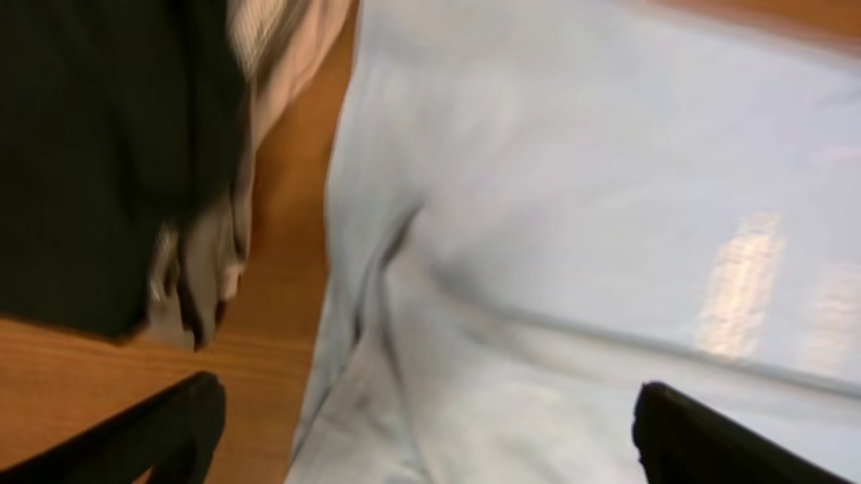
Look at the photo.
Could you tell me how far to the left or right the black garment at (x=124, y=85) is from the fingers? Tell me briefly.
Taken left-right from the claw, the black garment at (x=124, y=85) is located 9.6 cm left.

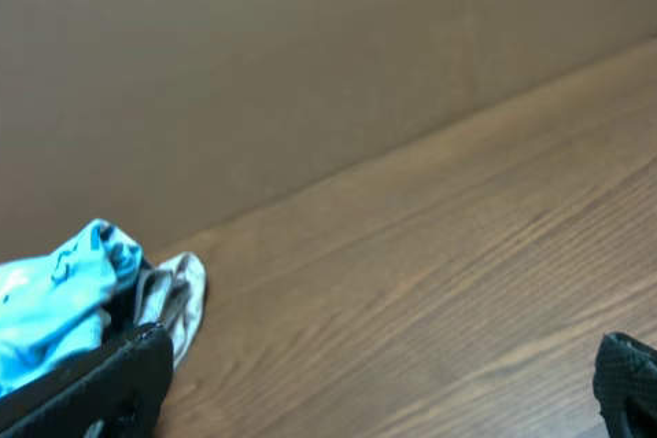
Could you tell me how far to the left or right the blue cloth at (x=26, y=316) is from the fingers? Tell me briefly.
Taken left-right from the claw, the blue cloth at (x=26, y=316) is located 24.3 cm left.

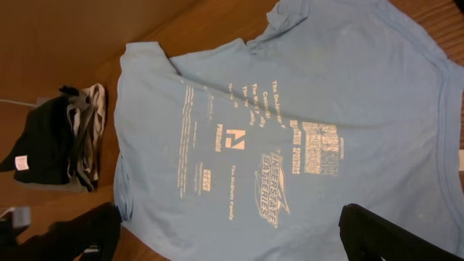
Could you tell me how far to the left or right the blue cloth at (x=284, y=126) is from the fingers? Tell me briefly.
Taken left-right from the claw, the blue cloth at (x=284, y=126) is located 9.4 cm right.

